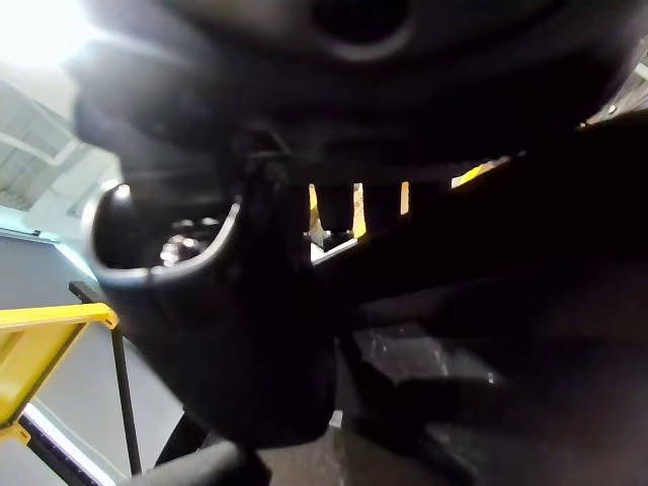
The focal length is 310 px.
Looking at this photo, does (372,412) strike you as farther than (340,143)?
Yes

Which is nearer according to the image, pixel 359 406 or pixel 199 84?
pixel 199 84

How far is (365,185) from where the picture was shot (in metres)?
0.088

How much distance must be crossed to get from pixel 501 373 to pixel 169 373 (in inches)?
2.89

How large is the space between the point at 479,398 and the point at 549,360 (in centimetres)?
1.8

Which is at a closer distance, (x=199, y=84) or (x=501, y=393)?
(x=199, y=84)

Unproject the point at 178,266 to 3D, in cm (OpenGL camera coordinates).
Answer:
(-2.6, -0.3, -5.2)

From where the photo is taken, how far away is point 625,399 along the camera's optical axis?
6.2 centimetres

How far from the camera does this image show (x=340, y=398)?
0.089 m

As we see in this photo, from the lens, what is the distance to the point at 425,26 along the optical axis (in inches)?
1.67

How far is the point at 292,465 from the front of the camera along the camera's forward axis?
9.3cm

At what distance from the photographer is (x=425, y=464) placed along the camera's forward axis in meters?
0.077

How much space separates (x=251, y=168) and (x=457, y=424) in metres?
0.076

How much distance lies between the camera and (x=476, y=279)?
0.069 metres

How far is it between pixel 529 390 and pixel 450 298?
0.085 ft

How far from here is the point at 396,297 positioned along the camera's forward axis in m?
0.075

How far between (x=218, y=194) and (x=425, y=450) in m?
0.079

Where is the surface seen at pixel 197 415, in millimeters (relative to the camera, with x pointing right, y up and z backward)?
(-31, -39, -72)

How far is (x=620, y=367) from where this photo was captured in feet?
0.206

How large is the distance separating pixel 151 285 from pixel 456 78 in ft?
0.196

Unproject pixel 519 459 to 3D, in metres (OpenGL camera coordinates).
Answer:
(0.042, -0.047, -0.069)
